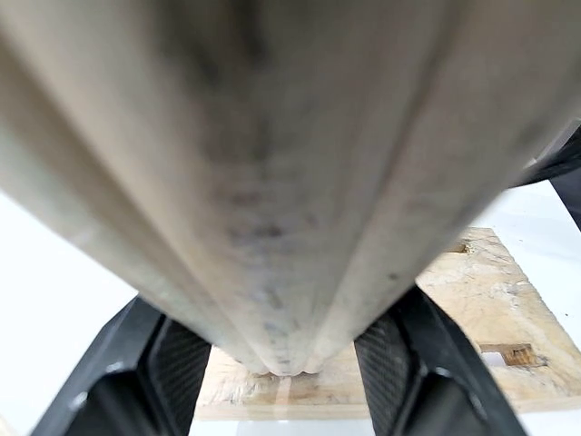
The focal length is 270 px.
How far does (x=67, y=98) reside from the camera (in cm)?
2.9

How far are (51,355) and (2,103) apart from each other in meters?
0.188

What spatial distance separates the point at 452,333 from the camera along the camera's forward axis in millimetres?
59

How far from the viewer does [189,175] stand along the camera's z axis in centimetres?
3.3

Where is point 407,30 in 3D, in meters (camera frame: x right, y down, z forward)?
(0.011, -0.019, 0.025)

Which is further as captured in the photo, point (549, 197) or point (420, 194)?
point (549, 197)

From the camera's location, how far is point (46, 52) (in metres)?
0.026

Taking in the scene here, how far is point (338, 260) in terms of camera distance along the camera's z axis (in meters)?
0.046

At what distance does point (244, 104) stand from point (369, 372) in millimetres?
72

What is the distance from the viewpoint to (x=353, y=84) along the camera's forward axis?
0.092 ft

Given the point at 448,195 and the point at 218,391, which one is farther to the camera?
the point at 218,391

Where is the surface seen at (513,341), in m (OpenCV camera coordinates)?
(0.100, 0.049, 0.124)

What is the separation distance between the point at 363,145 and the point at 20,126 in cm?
3.9

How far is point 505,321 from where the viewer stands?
0.132 m

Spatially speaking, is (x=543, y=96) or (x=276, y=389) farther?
(x=276, y=389)

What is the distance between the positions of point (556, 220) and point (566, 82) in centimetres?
38.4

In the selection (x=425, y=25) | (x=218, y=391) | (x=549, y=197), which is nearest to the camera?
(x=425, y=25)

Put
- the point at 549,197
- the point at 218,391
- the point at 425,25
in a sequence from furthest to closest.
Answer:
the point at 549,197 → the point at 218,391 → the point at 425,25

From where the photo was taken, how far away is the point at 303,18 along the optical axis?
0.024 meters

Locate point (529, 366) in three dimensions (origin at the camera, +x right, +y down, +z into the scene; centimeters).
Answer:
(10.2, 5.7, 11.7)

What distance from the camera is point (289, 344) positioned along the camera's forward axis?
71mm

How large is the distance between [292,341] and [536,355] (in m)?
0.121

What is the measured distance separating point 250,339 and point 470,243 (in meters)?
0.160
